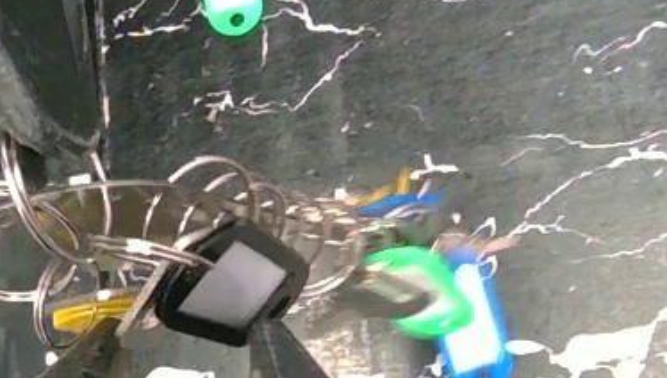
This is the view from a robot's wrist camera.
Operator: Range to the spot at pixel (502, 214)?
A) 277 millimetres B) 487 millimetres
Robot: A)
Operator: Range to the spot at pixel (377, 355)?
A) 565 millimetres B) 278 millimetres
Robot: B)
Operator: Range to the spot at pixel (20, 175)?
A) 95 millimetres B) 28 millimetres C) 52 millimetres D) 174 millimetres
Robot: A)
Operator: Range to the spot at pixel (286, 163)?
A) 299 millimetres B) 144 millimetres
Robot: A)
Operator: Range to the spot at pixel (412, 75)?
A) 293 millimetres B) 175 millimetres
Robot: A)
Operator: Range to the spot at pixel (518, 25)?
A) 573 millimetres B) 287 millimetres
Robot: B)
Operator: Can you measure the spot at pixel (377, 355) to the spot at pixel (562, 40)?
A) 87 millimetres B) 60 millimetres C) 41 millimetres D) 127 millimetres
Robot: D)
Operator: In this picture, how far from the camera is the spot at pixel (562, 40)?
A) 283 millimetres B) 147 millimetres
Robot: A)
